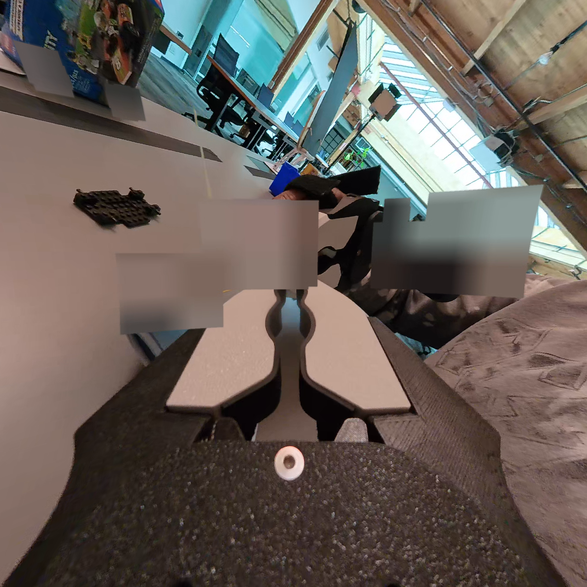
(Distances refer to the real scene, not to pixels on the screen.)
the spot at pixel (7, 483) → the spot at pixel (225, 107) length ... 364.3 centimeters
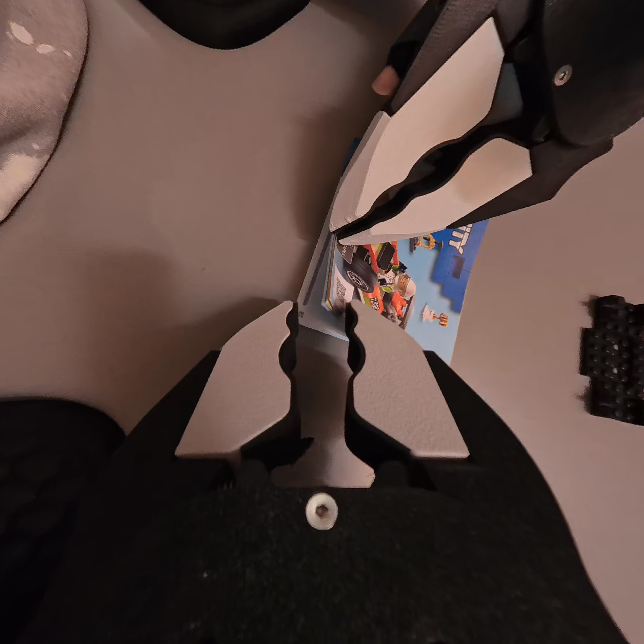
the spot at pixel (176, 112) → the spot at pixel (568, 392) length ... 31.8 centimeters
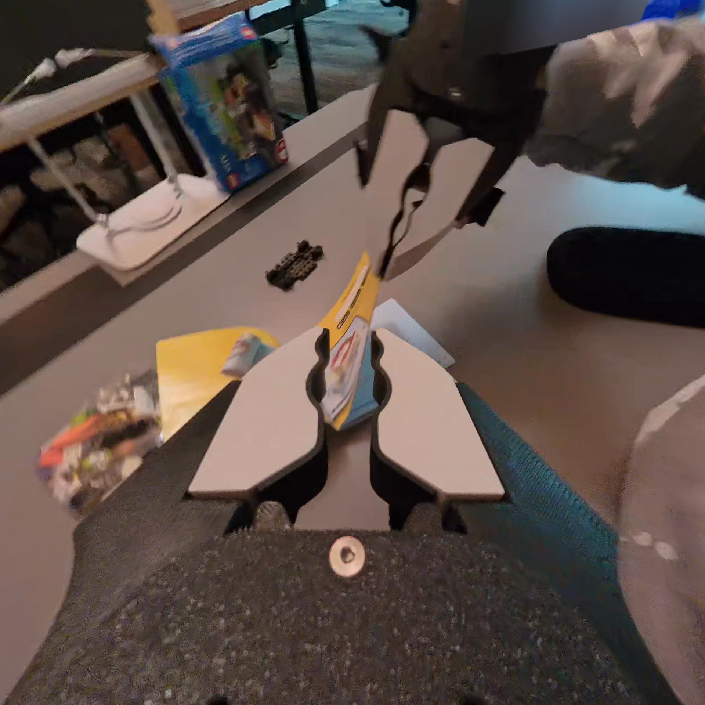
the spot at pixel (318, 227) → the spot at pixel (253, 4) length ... 172.0 centimeters
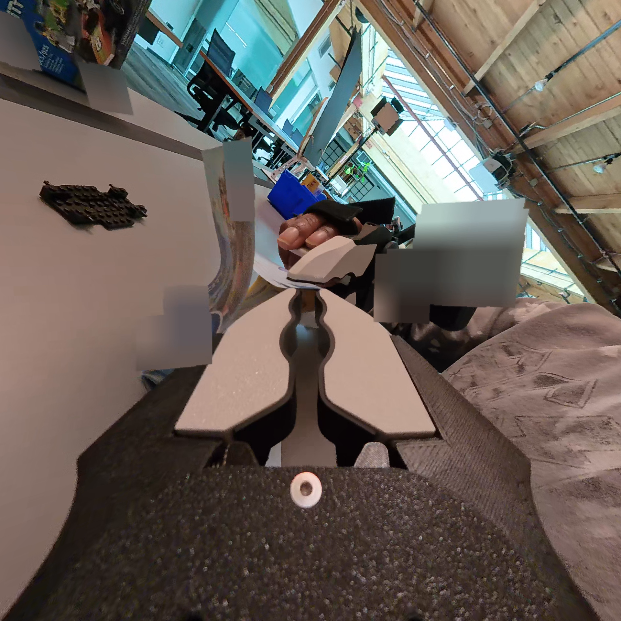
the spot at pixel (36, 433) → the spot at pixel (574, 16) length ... 455.3 centimeters
